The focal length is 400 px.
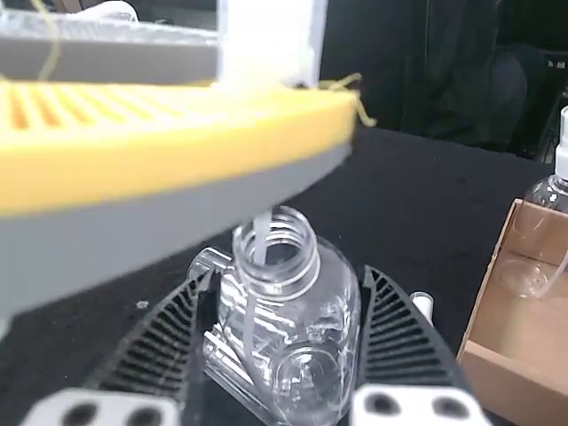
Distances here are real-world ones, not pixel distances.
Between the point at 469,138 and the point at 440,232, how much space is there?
53.6 centimetres

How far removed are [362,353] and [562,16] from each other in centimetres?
116.6

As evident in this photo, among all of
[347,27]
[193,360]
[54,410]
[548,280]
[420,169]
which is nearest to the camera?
[54,410]

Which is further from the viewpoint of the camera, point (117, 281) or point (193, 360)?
point (117, 281)

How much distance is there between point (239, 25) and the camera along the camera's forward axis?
8.8 centimetres

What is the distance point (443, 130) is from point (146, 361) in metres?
0.796

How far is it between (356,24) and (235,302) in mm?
642

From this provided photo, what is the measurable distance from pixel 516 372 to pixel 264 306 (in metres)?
0.170

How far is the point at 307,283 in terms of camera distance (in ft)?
0.365

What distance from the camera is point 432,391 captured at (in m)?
0.078

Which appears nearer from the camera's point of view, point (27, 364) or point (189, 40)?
point (189, 40)

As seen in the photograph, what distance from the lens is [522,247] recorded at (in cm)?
31.5

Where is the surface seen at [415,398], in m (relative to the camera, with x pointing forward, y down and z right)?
(0.077, 0.036, 0.026)

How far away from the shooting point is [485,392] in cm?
23.2

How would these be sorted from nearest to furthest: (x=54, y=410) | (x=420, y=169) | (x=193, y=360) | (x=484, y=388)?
(x=54, y=410), (x=193, y=360), (x=484, y=388), (x=420, y=169)

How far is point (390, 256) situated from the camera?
1.100 ft

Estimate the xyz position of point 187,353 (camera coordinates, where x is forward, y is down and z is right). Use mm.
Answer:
(95, 34, -21)

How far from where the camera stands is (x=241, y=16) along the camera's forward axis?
0.285 feet

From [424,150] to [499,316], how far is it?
0.202 meters

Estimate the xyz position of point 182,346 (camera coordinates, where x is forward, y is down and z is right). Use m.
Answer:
(0.096, 0.033, -0.023)

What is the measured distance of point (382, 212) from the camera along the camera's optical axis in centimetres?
37.3

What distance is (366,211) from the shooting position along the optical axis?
37.5 centimetres
